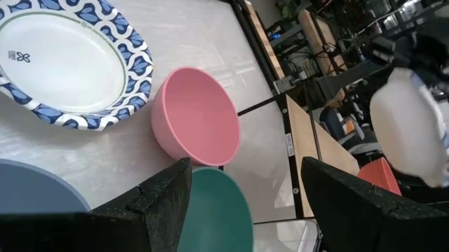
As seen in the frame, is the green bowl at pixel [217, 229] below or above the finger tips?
below
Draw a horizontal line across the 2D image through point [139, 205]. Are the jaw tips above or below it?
above
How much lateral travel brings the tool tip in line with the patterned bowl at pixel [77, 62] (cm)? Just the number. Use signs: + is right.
-20.3
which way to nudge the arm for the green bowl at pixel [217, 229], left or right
left
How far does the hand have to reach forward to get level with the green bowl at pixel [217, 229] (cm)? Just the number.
16.9
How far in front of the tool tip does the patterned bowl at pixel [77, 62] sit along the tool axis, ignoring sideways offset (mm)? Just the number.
204
